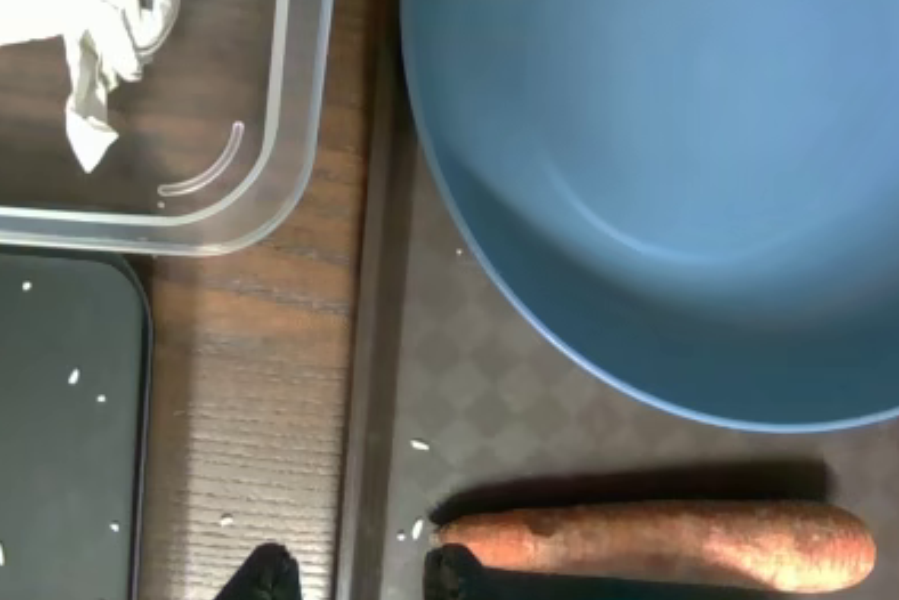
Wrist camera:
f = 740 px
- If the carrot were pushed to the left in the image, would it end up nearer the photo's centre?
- yes
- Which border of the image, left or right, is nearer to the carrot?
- right
